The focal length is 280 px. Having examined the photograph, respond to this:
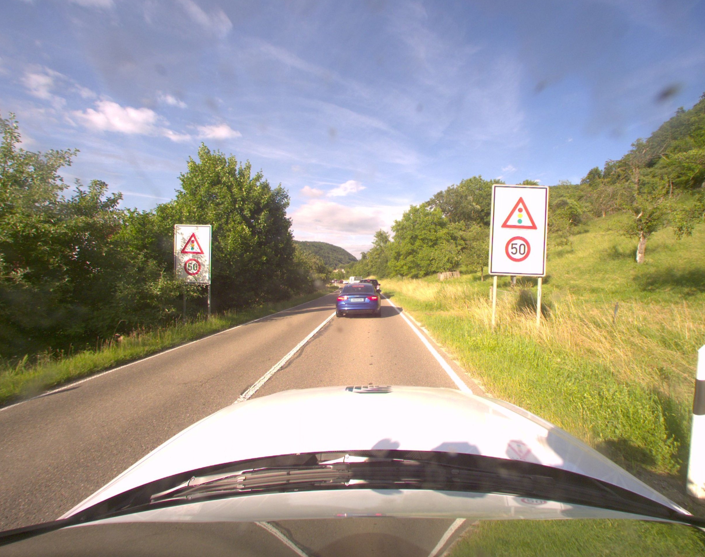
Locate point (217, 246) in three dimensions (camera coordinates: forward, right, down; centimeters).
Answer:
(1276, -594, -140)

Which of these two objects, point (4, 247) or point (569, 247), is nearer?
point (4, 247)

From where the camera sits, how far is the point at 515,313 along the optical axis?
916 centimetres

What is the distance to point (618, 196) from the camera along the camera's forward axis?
672 inches

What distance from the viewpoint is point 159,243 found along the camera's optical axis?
1138 centimetres

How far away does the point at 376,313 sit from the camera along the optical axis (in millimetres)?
11099

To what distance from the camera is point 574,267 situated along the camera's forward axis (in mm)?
20131

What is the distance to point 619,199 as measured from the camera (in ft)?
55.9

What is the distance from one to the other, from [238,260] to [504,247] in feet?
36.0

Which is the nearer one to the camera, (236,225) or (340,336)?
(340,336)

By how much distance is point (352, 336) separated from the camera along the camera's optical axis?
298 inches

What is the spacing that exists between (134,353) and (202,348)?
123 centimetres

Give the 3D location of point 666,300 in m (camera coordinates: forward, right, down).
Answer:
(9.73, 11.41, 0.80)

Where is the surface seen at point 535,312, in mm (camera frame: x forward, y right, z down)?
(8667, 5807, 1060)

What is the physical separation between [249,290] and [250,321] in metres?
4.10

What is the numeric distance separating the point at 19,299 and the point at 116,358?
3385 mm

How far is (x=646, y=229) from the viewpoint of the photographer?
54.5ft

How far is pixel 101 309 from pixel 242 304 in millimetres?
6037

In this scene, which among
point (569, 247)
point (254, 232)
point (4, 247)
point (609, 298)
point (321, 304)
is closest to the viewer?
point (4, 247)

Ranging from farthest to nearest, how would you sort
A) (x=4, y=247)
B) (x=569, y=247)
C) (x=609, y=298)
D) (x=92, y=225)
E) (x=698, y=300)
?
(x=569, y=247) → (x=609, y=298) → (x=698, y=300) → (x=92, y=225) → (x=4, y=247)

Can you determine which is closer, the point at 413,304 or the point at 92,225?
the point at 92,225

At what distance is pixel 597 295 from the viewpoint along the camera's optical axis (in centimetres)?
1291

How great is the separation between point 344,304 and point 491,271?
567cm
